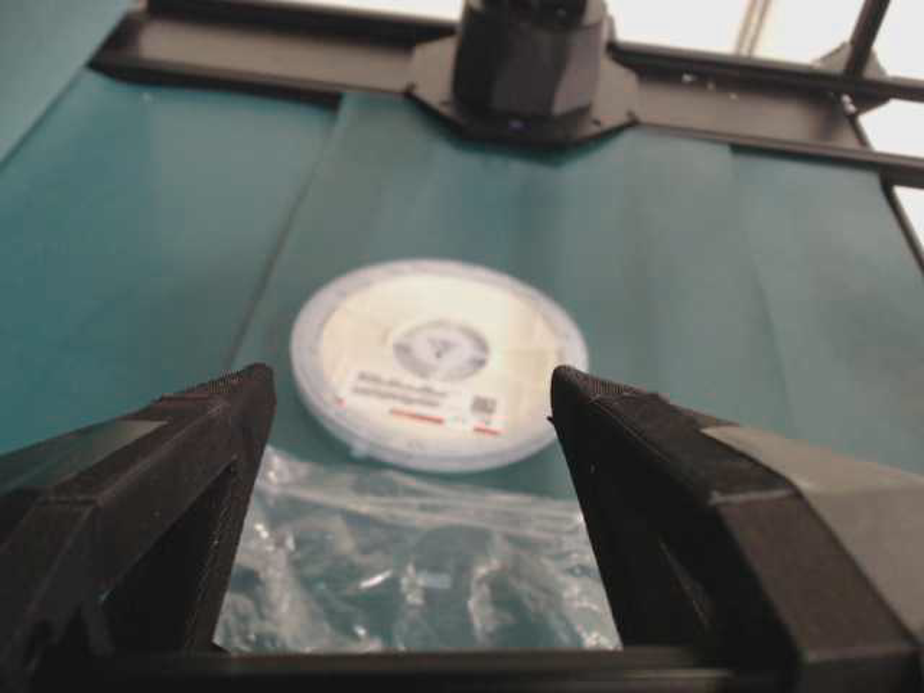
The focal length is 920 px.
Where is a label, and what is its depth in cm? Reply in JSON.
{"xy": [399, 396], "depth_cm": 50.5}
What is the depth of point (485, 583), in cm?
42.9
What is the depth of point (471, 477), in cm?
47.5
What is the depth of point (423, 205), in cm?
65.4
